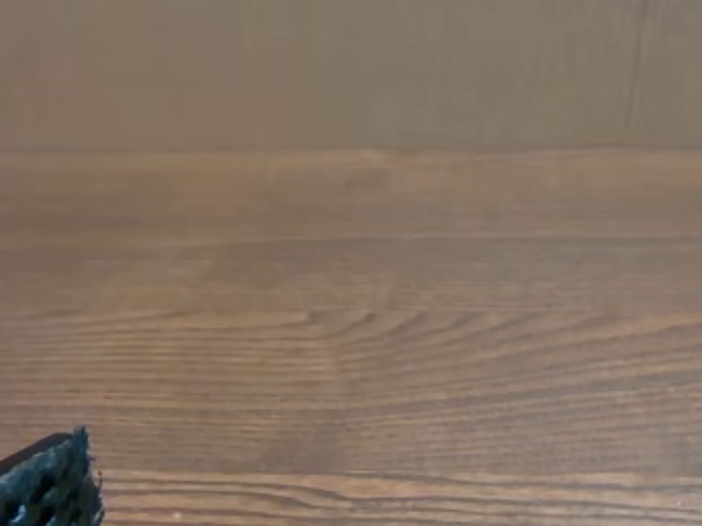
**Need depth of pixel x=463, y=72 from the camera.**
About 0.572 m

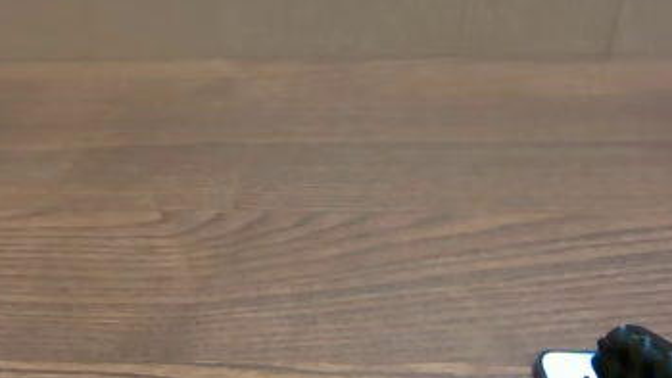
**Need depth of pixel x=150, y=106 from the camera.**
About 0.513 m

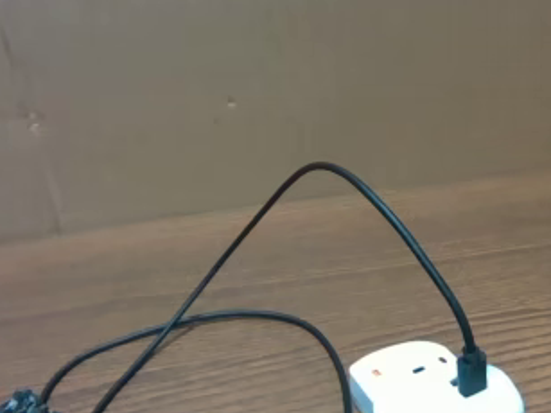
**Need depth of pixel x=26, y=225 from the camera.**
About 0.639 m

